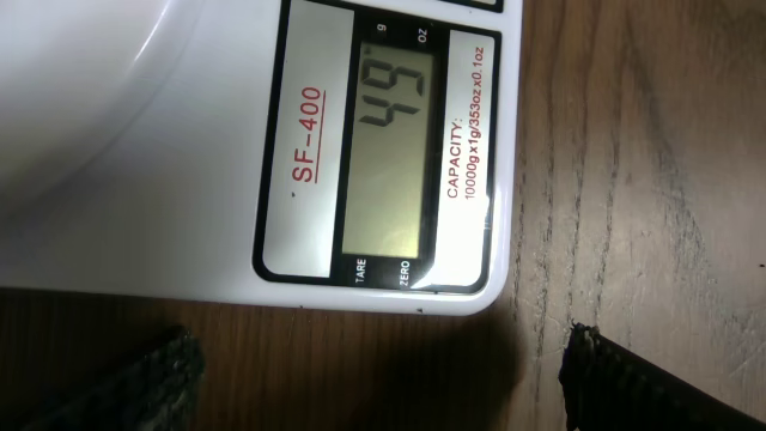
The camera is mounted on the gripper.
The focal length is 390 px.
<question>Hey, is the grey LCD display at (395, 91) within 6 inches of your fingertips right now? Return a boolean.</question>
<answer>true</answer>
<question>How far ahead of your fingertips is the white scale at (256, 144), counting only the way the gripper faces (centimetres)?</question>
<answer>1.7</answer>
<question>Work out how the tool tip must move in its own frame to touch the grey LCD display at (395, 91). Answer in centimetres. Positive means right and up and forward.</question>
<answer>[0.3, 5.7, 3.0]</answer>
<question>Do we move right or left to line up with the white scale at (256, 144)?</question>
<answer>left</answer>
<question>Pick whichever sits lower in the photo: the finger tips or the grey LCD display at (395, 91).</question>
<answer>the finger tips</answer>
